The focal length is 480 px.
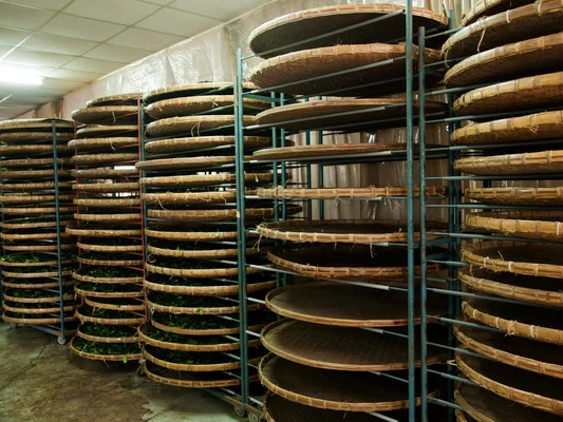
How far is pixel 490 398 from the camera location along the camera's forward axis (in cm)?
240

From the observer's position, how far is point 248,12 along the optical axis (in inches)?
197

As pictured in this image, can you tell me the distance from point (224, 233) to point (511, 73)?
229cm

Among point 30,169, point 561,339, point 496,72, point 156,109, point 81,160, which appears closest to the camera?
point 561,339

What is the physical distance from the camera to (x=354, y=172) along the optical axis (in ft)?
13.6

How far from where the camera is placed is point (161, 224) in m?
4.76

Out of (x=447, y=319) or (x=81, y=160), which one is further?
(x=81, y=160)

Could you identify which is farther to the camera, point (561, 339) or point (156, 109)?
point (156, 109)

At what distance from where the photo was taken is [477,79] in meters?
2.39

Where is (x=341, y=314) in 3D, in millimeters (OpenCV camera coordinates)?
(353, 610, 2822)

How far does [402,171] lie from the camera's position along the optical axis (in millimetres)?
3767

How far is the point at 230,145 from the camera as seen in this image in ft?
12.5

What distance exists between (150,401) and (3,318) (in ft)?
10.0

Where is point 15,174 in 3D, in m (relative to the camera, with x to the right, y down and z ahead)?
(-3.32, -0.46, 5.91)

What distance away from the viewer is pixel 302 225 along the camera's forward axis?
359 centimetres

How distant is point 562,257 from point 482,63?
3.66ft

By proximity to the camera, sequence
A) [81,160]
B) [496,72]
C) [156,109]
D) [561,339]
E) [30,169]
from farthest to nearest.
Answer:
1. [30,169]
2. [81,160]
3. [156,109]
4. [496,72]
5. [561,339]

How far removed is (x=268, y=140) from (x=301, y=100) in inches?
27.4

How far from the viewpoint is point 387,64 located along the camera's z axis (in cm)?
271

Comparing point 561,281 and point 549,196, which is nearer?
point 549,196

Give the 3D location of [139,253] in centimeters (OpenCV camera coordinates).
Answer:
(-147, 44, 494)

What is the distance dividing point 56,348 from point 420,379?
458 cm

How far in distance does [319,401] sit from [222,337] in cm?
156
